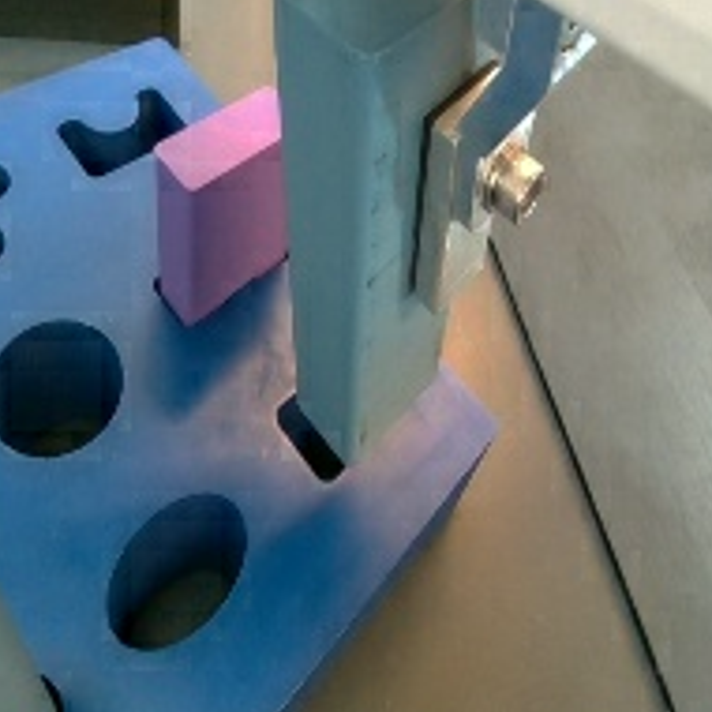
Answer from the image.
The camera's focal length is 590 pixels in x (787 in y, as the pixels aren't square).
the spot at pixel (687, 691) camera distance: 0.242 meters
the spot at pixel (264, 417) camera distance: 0.212 meters
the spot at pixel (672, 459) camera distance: 0.270 meters
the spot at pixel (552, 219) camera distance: 0.340 meters
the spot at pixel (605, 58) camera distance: 0.352 meters
